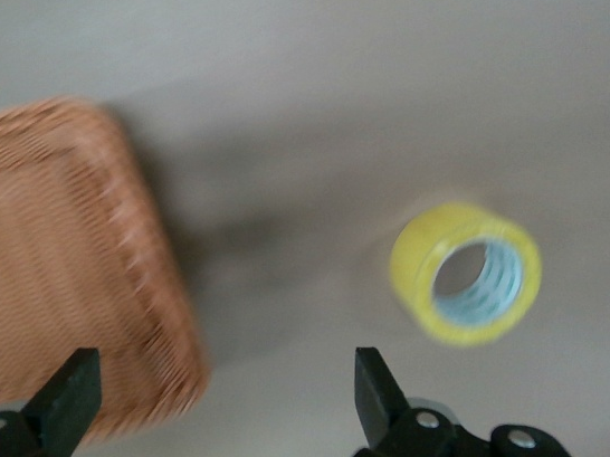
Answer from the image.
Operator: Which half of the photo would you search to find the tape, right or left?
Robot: Right.
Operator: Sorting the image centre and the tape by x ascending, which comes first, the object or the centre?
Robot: The centre.
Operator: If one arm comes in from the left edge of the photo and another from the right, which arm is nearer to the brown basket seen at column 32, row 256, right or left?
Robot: Left.
